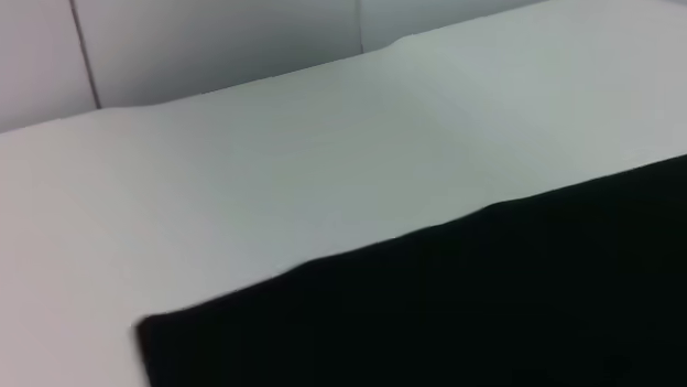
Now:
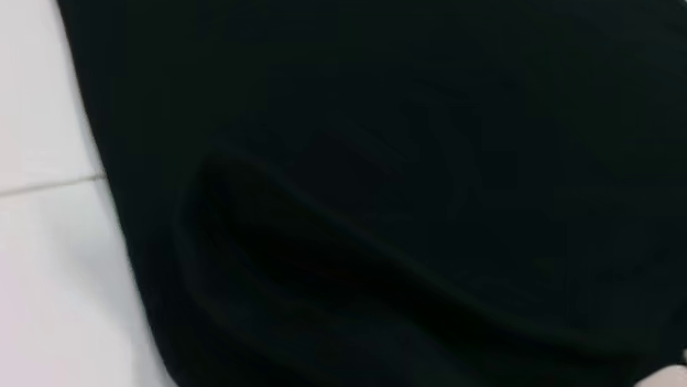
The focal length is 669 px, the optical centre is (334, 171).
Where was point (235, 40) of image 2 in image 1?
[322, 374]
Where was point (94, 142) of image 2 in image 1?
out of view
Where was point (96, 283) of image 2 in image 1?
out of view
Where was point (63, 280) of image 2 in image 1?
out of view
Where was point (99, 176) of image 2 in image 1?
out of view
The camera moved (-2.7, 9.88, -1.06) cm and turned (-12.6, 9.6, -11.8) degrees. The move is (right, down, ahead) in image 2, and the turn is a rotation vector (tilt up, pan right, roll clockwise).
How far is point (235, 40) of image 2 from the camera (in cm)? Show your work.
Match in image 1: (322, 374)
Lens distortion: small
With the camera's turn undone = (322, 374) rotated by (12.6, -9.6, 11.8) degrees = (186, 206)
Parallax in y = 206 - 40 = 166 px
Pixels from centre = 206 - 171 = 35 px
Depth = (focal length * move down - pixels from centre * move ahead) / parallax = (669 * 9.88 - 35 * (-1.06)) / 166 = (6609.72 - (-37.1)) / 166 = 6646.82 / 166 = 40.0 cm
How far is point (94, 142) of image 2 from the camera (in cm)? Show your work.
Match in image 1: out of view, so can't triangulate
Depth ≈ 32.0 cm
